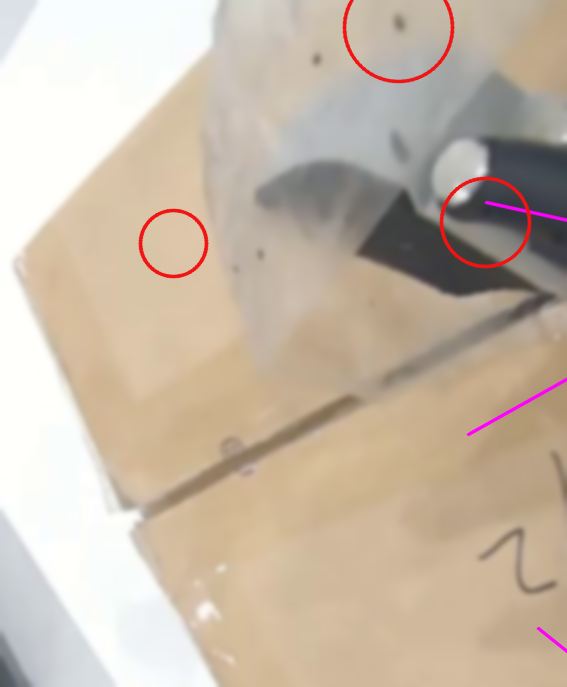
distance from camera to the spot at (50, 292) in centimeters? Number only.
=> 25.5
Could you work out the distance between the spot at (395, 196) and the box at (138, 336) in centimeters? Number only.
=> 17.2
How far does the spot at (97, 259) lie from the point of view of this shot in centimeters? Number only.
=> 24.7
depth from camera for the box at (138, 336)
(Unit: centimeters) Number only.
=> 24.2
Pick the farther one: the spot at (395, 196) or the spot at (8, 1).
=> spot at (8, 1)
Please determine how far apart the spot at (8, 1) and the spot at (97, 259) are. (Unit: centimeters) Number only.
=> 138.0
